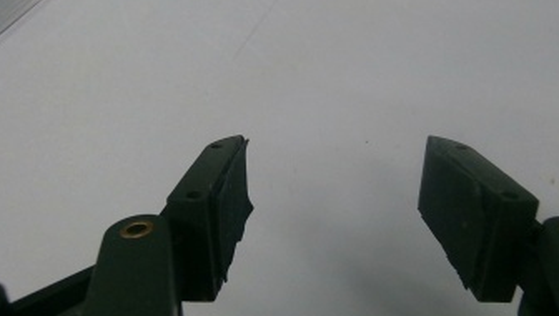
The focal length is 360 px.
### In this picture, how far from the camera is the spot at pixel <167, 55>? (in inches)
9.7

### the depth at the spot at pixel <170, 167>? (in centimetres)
18.9

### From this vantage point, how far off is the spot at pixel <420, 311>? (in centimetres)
12.0

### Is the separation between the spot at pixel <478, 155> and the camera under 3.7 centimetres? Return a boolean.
false

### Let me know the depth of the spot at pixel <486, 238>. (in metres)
0.070

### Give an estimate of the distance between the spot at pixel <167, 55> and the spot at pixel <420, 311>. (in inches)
8.4

